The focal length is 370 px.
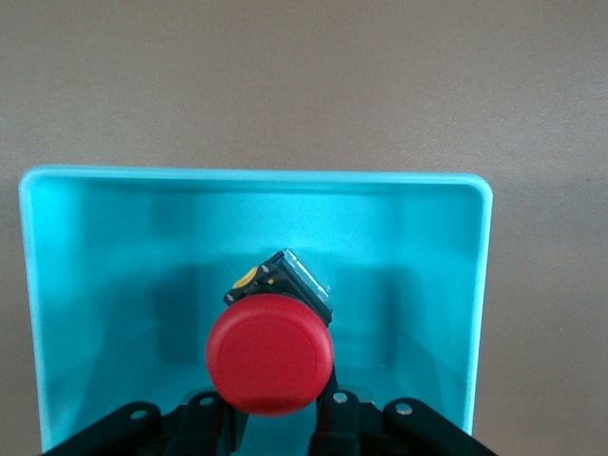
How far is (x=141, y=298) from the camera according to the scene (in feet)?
0.579

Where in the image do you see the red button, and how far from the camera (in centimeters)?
[271,355], 11.0 centimeters

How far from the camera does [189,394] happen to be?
0.142m

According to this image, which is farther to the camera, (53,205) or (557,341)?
(557,341)

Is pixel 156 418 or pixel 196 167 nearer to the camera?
pixel 156 418

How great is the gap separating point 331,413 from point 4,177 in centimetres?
19.0

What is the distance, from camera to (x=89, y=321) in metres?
0.139

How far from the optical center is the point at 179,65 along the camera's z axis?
0.172 m

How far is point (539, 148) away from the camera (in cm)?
17.6

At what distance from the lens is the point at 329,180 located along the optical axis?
110mm

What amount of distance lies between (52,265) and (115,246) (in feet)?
0.117

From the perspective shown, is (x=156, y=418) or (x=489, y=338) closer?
(x=156, y=418)

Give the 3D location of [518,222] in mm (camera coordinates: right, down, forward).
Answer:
(105, -5, 181)

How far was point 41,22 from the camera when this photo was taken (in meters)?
0.170

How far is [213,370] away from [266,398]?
0.72 inches

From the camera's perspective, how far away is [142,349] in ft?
0.580

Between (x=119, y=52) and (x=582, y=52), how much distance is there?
217 mm

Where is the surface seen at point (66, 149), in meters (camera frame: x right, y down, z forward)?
(-0.117, -0.040, 0.178)

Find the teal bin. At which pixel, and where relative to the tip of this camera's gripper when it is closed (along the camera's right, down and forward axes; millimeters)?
[256, 177], offset (-5, -79, -54)
